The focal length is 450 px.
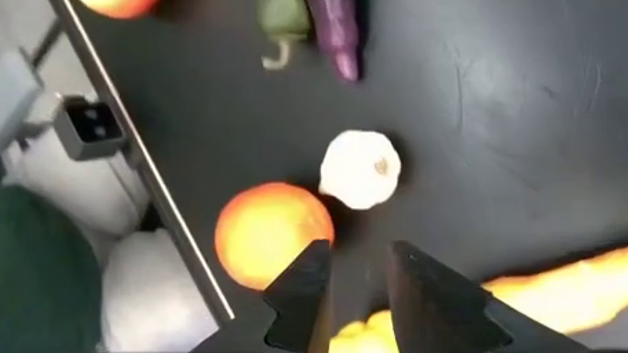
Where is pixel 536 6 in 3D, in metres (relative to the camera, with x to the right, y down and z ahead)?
(0.115, -0.088, 0.230)

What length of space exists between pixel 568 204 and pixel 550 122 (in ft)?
0.148

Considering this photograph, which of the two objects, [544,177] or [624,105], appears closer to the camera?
[624,105]

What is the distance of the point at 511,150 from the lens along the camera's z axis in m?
0.247

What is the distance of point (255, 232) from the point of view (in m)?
0.275

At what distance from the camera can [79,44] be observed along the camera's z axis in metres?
0.444

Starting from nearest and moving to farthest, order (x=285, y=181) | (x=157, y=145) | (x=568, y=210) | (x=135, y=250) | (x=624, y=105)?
(x=624, y=105) < (x=568, y=210) < (x=285, y=181) < (x=157, y=145) < (x=135, y=250)

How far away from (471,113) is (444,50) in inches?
1.56

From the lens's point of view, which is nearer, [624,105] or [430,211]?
[624,105]

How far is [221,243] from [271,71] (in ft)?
0.417

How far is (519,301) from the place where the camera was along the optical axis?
8.69 inches

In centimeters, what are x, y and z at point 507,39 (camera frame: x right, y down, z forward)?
(10.4, -7.3, 23.9)

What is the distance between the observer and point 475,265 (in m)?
0.267

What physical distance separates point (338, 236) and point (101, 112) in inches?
9.60

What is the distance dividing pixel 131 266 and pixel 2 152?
43.8 cm

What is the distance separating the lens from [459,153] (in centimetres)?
26.2

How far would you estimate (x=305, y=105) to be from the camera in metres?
0.314

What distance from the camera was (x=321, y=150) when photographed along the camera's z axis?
313mm

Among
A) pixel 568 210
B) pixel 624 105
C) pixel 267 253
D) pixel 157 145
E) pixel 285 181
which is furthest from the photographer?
pixel 157 145

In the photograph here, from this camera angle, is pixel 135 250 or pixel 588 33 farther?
pixel 135 250

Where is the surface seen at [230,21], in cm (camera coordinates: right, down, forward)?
(-6.1, -11.4, 33.7)

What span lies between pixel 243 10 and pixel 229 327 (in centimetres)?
30.2

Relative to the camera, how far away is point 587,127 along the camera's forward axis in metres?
0.225
